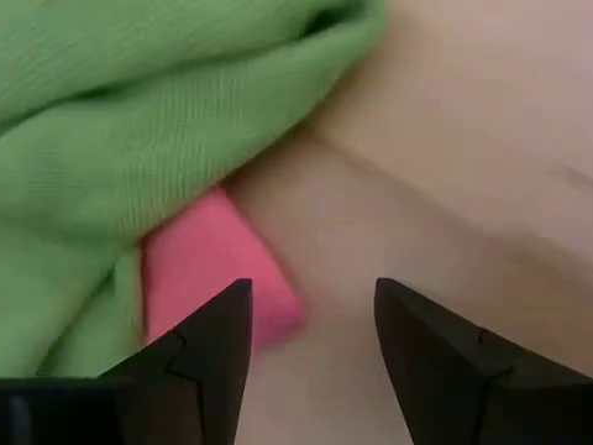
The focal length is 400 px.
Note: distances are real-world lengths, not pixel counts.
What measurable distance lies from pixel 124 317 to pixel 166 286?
0.056 feet

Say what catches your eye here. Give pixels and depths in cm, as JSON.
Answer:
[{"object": "green towel", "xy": [77, 148], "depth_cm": 11.5}]

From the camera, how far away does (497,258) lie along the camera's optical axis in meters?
0.105

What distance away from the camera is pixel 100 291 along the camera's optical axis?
0.137 metres

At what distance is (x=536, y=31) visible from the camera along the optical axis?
0.358 ft

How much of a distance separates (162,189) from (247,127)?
3.3 centimetres

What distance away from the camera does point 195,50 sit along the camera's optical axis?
109mm

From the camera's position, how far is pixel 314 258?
0.128m

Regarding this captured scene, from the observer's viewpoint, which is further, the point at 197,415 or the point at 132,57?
the point at 132,57

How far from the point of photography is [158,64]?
0.111m

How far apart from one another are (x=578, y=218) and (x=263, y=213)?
9.0 centimetres

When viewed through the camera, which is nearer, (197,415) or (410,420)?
(197,415)

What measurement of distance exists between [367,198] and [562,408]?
82 millimetres

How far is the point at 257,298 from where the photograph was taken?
12.4cm

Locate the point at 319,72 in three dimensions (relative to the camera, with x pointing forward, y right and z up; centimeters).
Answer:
(11.6, 0.6, 4.3)

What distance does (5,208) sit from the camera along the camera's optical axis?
0.115m

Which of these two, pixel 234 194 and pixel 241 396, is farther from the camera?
pixel 234 194

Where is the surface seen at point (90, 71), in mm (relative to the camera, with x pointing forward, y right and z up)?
(111, -58, 43)
